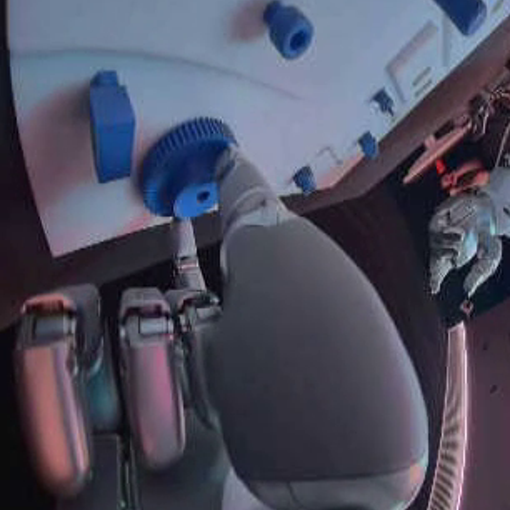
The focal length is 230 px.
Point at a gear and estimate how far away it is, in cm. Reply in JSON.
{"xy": [190, 167], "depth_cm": 10.9}
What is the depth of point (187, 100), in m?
0.087
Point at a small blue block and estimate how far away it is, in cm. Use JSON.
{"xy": [109, 124], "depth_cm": 5.1}
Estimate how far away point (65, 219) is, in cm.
10.1
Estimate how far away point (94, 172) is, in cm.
8.9
